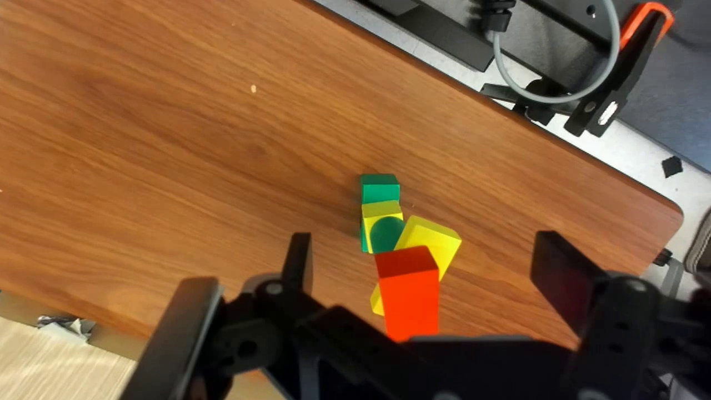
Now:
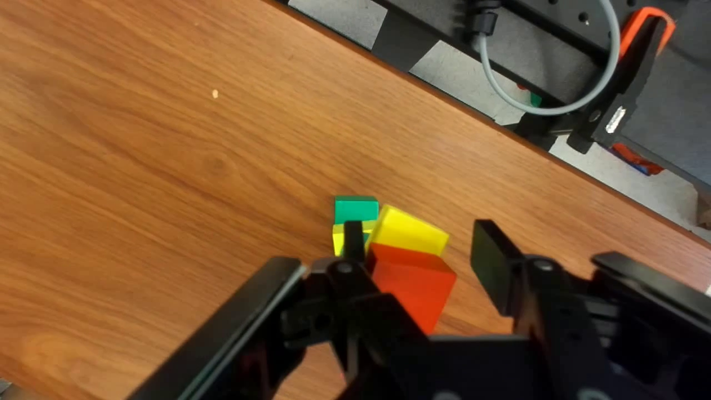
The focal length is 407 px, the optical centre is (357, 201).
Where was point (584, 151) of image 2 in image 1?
[578, 134]
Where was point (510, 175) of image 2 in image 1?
[512, 154]
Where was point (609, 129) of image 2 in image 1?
[601, 121]
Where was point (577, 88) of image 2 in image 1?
[580, 74]
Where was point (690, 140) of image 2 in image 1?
[673, 118]
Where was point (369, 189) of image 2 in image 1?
[390, 168]
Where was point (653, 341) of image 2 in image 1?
on the gripper
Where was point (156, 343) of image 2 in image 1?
hidden
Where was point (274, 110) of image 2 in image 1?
[306, 102]
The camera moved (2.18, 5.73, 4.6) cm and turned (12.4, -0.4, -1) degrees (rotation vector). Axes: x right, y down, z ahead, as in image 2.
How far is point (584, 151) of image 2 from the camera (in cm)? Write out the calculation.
In image 1: (578, 134)
Lens distortion: small
Without the rotation = (578, 134) rotated by (-12.4, 0.4, 1) degrees = (580, 226)
Shift in y = 226 - 151 = 75 px
Pixels from centre = 226 - 201 = 25 px
Depth = (focal length · move down - pixels from centre · move ahead) / shift = (407 · 5.73 - 25 · 4.6) / 75 = (2332.11 - 115) / 75 = 2217.11 / 75 = 29.6 cm
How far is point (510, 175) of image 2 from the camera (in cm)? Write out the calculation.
In image 1: (512, 154)
Lens distortion: small
Without the rotation = (512, 154) rotated by (-12.4, 0.4, 1) degrees = (515, 245)
Shift in y = 245 - 175 = 70 px
Pixels from centre = 245 - 201 = 44 px
Depth = (focal length · move down - pixels from centre · move ahead) / shift = (407 · 5.73 - 44 · 4.6) / 70 = (2332.11 - 202.4) / 70 = 2129.71 / 70 = 30.4 cm
